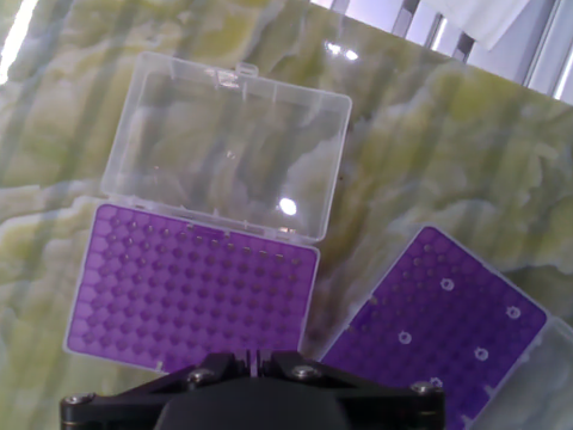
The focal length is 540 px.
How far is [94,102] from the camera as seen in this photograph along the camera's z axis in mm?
324

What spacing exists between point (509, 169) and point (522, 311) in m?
0.090

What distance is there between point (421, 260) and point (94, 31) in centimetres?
23.4

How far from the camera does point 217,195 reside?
1.070 ft

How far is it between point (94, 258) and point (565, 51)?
300 mm

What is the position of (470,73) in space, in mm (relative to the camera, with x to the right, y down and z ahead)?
(111, -85, 331)

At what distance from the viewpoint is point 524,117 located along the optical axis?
33.1 cm

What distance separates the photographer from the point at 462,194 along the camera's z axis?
331 mm

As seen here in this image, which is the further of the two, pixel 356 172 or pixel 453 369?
pixel 356 172

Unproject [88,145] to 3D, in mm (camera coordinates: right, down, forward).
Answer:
(-120, -43, 324)

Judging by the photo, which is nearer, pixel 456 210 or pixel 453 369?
pixel 453 369

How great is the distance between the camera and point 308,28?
0.328 metres

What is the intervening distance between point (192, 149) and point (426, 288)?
0.515ft

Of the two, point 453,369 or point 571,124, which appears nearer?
point 453,369

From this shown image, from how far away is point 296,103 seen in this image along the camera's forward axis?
1.073ft

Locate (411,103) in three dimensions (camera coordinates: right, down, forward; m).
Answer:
(0.075, -0.068, 0.330)

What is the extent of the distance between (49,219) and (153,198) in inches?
2.55

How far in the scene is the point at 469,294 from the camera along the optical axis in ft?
0.941

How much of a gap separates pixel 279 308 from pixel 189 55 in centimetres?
16.2

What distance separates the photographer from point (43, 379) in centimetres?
32.4

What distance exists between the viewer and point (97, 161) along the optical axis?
324 mm
